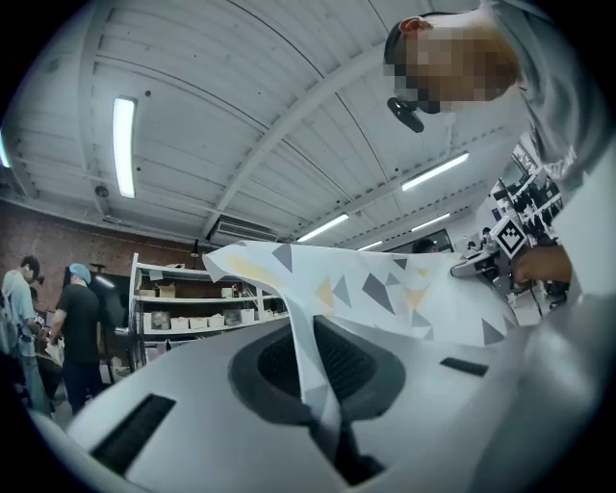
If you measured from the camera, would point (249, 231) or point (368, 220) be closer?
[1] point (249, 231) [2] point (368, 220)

[1] point (249, 231)

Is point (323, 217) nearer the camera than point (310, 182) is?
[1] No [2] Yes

[1] No

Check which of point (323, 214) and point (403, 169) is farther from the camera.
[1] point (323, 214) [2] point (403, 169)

[1] point (323, 214)

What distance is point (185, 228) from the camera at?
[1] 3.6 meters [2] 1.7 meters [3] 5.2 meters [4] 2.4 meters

[4] 2.4 meters

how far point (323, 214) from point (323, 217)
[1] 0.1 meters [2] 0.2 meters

[1] 0.1 meters

